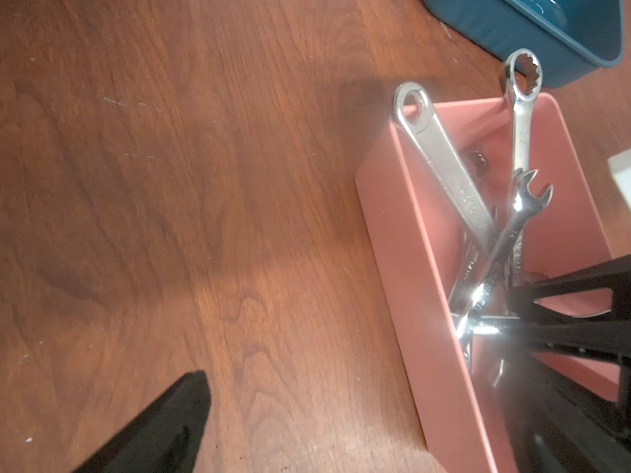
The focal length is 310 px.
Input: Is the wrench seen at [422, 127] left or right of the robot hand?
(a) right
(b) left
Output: a
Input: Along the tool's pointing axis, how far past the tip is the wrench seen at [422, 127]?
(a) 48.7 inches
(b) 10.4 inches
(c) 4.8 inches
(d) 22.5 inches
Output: c
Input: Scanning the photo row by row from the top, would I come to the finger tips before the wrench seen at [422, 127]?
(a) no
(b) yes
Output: a
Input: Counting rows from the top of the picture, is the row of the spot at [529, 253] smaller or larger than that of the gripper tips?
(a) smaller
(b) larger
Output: a
